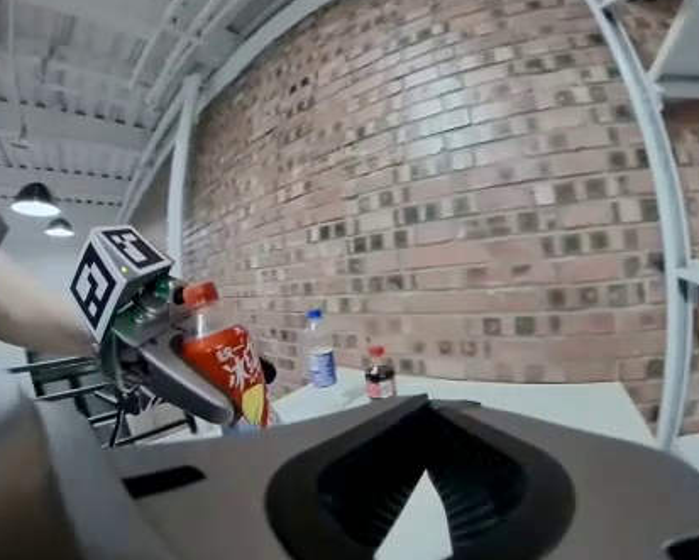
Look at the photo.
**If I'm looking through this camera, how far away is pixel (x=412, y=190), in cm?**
66.9 centimetres from the camera.

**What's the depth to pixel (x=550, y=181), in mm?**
434 millimetres or so.

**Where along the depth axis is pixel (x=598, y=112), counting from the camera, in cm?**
About 33.6 centimetres from the camera.

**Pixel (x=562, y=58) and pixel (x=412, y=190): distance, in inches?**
Best guess: 22.0 inches.

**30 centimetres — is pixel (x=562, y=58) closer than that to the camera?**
no

